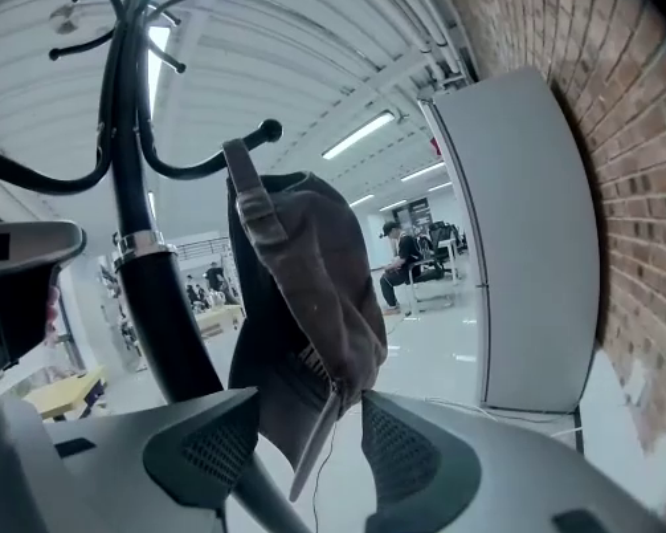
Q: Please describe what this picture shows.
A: A wide-angle view from a gripper shows a dark cap hanging from a black coat stand in a bright indoor space, with a tall pale cabinet-like object and a brick wall on the right and people in the background.
Q: camera to the point at [446, 367] distance pls
(in feet) Return JSON.
A: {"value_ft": 4.5}
Q: Any idea how far the coat stand near [155, 317] is from the point at [446, 367], in feet? Return JSON.
A: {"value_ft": 5.9}
Q: Does the point at [170, 194] sit beyond the 4 ft mark from the camera? Return JSON.
A: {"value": true}
Q: the point at [213, 117] further than 2.8 ft from cam
Return JSON.
A: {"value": true}
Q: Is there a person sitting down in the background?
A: Yes, one is seated.
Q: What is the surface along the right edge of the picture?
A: A brick wall.
